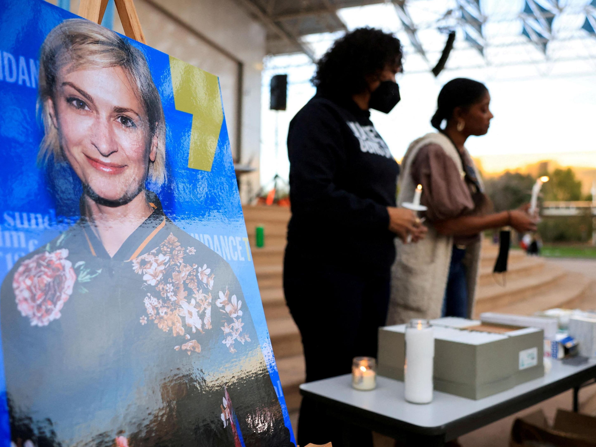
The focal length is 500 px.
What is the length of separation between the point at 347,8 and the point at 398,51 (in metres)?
10.3

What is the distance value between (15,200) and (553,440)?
1.57m

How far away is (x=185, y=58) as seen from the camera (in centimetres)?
797

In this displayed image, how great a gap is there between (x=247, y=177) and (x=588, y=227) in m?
22.1

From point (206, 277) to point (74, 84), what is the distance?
1.02 feet

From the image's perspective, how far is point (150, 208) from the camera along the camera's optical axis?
2.29 ft

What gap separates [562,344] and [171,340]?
1.08m

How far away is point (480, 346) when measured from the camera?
0.95m

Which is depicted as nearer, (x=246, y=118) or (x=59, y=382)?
(x=59, y=382)

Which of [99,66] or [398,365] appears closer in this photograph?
[99,66]

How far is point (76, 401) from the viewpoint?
0.54 m

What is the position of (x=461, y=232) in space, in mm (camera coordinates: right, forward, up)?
(479, 1439, -25)

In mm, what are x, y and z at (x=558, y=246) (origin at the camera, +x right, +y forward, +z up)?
(13835, 25940, -1216)

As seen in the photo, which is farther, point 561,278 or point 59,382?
point 561,278

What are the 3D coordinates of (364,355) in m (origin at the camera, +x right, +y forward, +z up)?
(0.18, 1.31, -0.35)

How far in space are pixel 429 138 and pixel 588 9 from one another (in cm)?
1392

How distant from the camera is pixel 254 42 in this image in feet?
32.9

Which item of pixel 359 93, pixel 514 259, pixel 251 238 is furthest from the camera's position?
pixel 514 259

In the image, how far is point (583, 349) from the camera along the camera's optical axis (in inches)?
52.2

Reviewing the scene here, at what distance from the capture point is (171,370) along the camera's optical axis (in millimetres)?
635

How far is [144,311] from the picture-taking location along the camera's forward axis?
64 cm

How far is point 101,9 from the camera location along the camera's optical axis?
2.72 feet

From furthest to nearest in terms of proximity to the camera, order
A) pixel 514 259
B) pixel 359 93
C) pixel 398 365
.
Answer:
pixel 514 259 → pixel 359 93 → pixel 398 365
